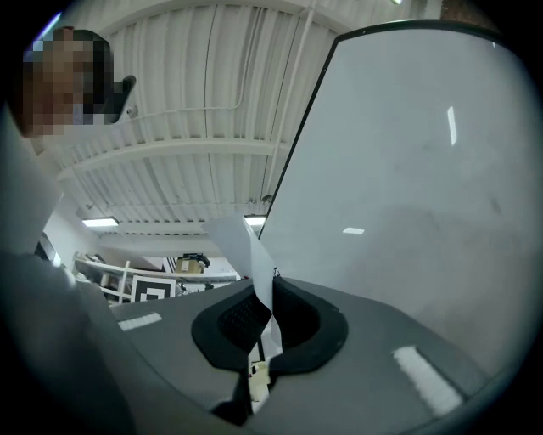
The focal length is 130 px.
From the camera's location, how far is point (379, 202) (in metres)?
0.122

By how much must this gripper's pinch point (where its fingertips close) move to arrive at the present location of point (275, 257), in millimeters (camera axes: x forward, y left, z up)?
(341, -16, -101)

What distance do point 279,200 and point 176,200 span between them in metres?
2.141

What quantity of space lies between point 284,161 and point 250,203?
0.929m

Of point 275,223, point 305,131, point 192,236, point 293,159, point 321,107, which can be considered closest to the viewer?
point 321,107

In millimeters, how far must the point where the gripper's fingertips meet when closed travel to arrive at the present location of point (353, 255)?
125

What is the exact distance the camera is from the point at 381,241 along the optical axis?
117 millimetres

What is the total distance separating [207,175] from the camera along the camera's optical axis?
162.5cm

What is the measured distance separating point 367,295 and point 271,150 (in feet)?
4.833

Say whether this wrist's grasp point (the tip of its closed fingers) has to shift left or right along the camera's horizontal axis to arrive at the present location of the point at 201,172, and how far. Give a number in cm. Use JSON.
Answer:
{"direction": "left", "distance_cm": 96.2}

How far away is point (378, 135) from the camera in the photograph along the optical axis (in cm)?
11.4

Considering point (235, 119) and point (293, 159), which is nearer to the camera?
point (293, 159)

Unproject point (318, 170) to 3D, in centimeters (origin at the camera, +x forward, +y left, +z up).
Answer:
(23.4, -8.8, 8.5)

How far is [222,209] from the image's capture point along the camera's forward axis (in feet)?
7.185

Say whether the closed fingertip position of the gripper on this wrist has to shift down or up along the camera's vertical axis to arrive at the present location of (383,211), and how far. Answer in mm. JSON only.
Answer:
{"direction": "up", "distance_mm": 55}

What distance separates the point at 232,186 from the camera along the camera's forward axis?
1860 millimetres

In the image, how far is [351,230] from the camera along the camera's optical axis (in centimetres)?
15.9

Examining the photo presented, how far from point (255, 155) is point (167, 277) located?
225.0 cm

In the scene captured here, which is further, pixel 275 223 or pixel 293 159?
pixel 275 223

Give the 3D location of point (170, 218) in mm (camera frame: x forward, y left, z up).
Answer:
(2118, 1987, -90)

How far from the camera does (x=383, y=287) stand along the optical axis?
10.6 cm

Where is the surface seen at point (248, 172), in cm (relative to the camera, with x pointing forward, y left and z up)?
(172.8, 34.6, 57.7)

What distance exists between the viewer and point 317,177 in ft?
0.773

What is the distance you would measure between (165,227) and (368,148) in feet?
10.387

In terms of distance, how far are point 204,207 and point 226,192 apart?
21.50 inches

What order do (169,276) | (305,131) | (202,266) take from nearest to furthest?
(305,131) → (169,276) → (202,266)

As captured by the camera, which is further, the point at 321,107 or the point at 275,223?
the point at 275,223
